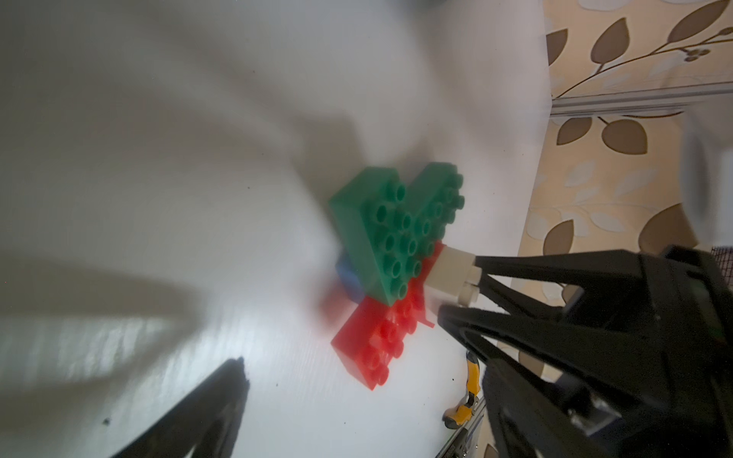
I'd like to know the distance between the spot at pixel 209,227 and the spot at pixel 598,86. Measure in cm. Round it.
82 centimeters
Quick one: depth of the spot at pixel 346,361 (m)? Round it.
It's about 0.14 meters away.
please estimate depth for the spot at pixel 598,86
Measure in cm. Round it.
I'd say 58 centimeters.
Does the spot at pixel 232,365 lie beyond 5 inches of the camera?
no
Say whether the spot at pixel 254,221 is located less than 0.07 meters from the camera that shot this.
no
